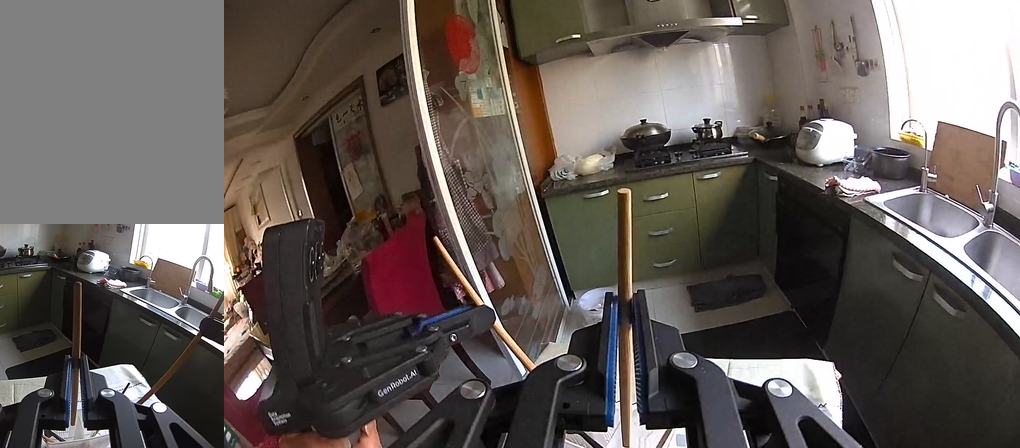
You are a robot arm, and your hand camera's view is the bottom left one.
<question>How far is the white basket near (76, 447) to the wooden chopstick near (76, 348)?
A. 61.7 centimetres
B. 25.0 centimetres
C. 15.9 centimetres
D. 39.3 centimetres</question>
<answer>B. 25.0 centimetres</answer>
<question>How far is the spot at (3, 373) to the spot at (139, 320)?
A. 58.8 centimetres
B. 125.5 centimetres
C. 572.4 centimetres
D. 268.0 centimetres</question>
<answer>B. 125.5 centimetres</answer>
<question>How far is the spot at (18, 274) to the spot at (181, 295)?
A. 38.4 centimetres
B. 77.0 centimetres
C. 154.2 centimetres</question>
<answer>C. 154.2 centimetres</answer>
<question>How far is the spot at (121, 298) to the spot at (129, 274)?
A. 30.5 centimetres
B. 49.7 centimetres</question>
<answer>B. 49.7 centimetres</answer>
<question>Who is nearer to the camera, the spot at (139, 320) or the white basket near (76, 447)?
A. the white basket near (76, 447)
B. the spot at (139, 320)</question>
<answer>A. the white basket near (76, 447)</answer>
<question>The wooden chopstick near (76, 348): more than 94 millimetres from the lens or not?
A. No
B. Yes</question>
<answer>B. Yes</answer>
